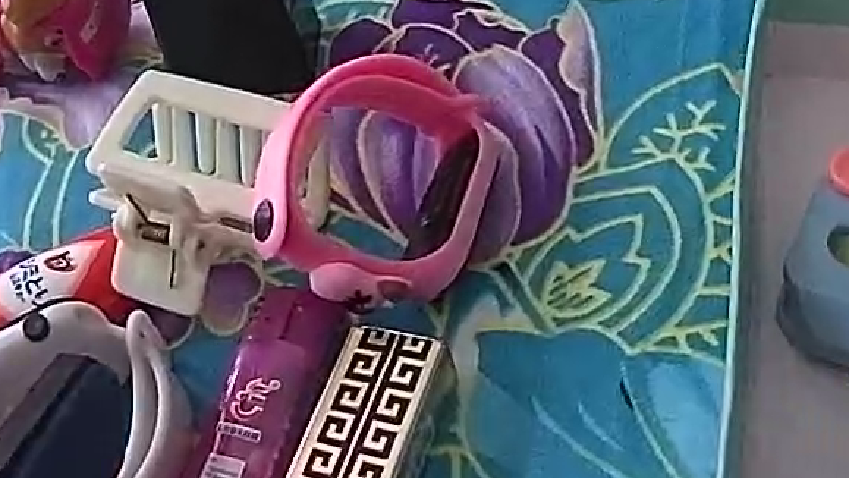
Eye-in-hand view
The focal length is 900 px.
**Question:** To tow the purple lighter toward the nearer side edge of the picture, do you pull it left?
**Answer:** Yes

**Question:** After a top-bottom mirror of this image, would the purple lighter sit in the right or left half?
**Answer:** Left

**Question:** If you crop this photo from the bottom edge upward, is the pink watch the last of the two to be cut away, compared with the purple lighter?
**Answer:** Yes

